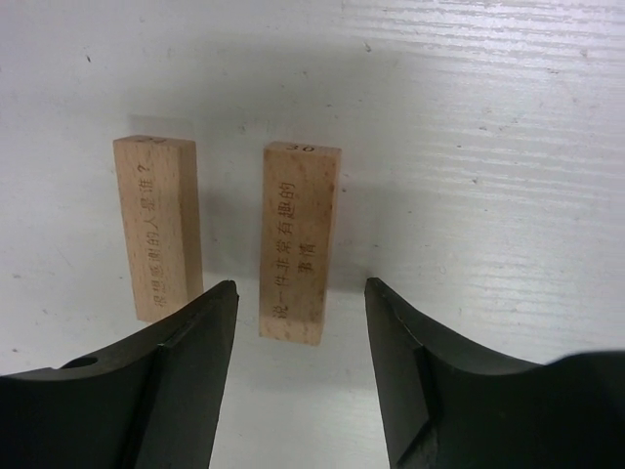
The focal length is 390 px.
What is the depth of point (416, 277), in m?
0.149
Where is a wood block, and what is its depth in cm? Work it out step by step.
Position in the image: (157, 168)
Endpoints: (125, 230), (198, 222)
Apparent size = sqrt((198 - 125)^2 + (230 - 222)^2) = 73 px
Actual size ≈ 2.7 cm
Depth = focal length * actual size / apparent size = 390 * 2.7 / 73 = 14.4 cm
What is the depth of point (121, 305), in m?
0.178
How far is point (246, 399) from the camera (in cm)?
18.8
